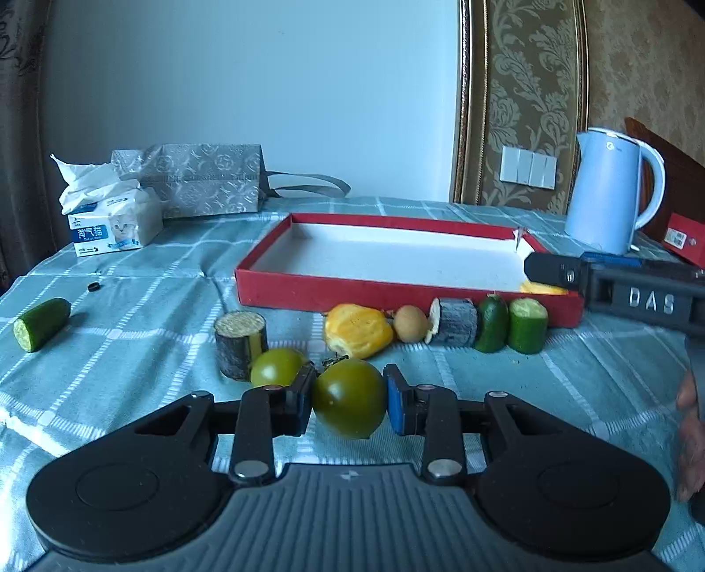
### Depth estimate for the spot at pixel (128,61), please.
57.5 cm

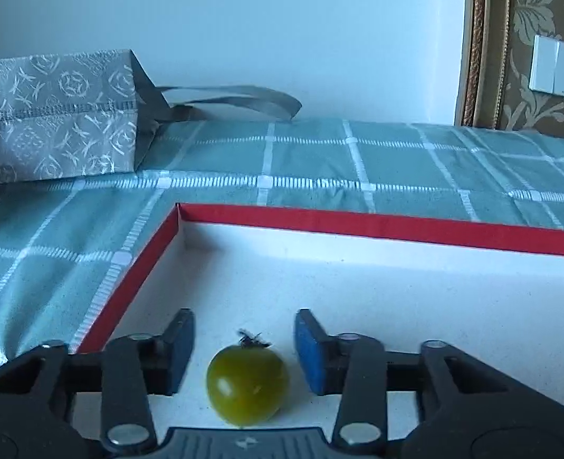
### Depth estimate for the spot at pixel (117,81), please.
31.8 cm

